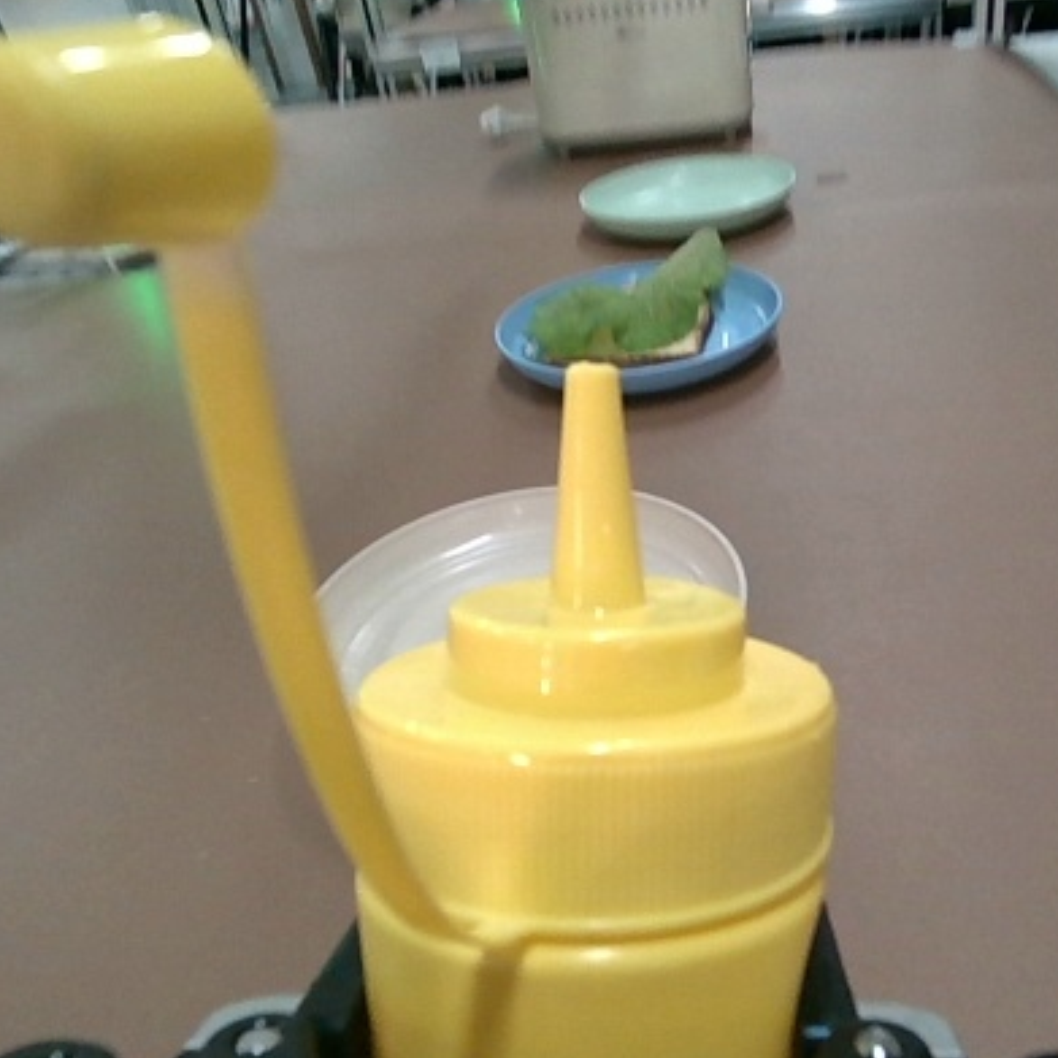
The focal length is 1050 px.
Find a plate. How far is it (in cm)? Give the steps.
Location: (669, 198)
Edge pixels: (585, 214), (793, 179)
Size in the image = sqrt((793 - 585)**2 + (214 - 179)**2) = 211 px
True size ~ 19.1 cm
Distance = focal length * true size / size in the image = 1050 * 19.1 / 211 = 95.0 cm
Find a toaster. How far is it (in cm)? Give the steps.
Location: (639, 52)
Edge pixels: (529, 68), (749, 41)
Size in the image = sqrt((749 - 529)**2 + (68 - 41)**2) = 222 px
True size ~ 24.7 cm
Distance = focal length * true size / size in the image = 1050 * 24.7 / 222 = 116.8 cm
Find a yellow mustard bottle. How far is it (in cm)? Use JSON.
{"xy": [602, 767], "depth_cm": 10.0}
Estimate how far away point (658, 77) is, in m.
1.14
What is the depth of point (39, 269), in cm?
105.2
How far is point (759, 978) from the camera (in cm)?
11.0
